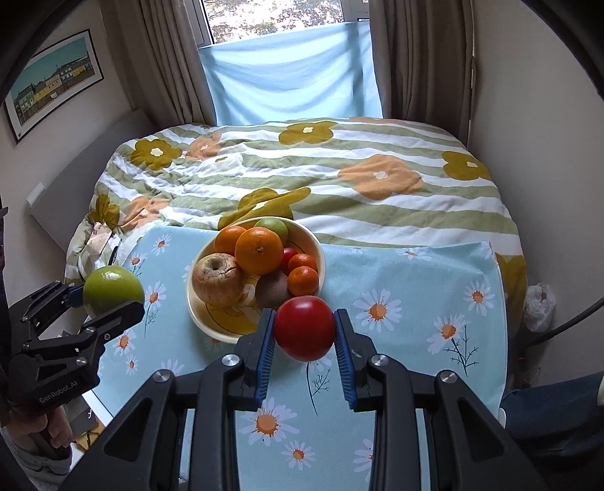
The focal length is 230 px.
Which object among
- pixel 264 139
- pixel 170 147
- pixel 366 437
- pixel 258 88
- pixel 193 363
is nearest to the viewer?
pixel 366 437

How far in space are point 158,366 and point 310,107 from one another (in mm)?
1522

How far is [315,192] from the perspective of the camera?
0.677m

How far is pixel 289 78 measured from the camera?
1.126m

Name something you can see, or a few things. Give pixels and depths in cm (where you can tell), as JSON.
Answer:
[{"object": "blue cloth", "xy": [295, 79], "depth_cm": 112.5}, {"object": "white bag", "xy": [540, 306]}, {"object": "wrinkled apple", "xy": [217, 279], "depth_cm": 26.1}, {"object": "striped flower duvet", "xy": [339, 181], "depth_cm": 72.3}, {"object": "red tomato", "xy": [305, 326], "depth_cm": 10.5}, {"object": "cream bowl", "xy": [196, 313], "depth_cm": 27.8}]

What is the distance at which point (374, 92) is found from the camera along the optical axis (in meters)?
1.122

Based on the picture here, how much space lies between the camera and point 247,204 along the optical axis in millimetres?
752

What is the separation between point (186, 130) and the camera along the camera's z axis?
1215mm

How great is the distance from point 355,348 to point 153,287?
40.3 centimetres

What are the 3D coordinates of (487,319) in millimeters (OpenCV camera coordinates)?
(250, 83, 232)

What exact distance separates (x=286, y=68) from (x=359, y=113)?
550mm

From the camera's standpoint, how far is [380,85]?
3.218ft

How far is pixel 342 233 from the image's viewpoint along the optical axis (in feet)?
1.978

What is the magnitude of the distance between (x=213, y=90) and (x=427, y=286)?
1710 mm

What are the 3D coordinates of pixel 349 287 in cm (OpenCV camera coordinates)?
(6.2, 4.0, 30.3)

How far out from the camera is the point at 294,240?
34.6 centimetres

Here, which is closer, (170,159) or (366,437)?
(366,437)

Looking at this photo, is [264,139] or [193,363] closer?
[193,363]
